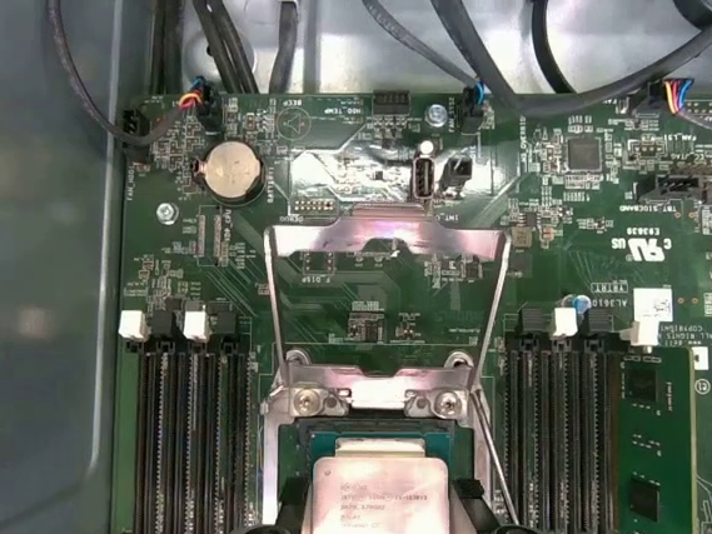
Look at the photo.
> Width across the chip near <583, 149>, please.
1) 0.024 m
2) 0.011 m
2)
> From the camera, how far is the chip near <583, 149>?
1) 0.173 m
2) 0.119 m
1)
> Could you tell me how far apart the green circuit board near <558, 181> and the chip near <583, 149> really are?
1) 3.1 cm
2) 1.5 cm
2)
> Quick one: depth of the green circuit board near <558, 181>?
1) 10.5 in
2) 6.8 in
2)
